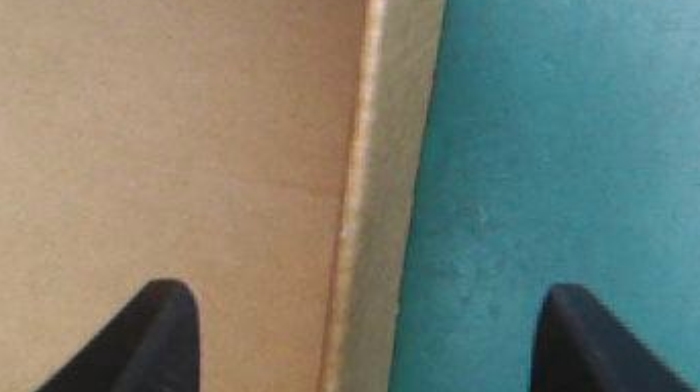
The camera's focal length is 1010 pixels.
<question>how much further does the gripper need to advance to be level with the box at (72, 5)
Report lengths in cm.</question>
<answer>Around 15.4 centimetres.</answer>
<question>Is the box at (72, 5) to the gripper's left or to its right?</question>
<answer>Left.</answer>
